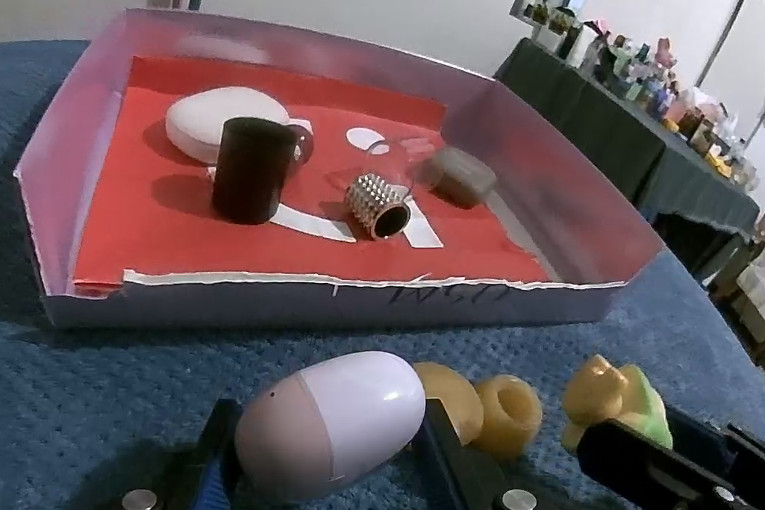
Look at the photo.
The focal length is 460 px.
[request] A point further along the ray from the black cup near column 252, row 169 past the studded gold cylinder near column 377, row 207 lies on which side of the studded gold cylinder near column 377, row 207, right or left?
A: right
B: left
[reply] A: right
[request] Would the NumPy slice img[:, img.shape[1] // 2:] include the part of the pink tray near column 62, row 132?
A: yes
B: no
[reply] B: no
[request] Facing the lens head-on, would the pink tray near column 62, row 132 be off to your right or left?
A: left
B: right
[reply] B: right
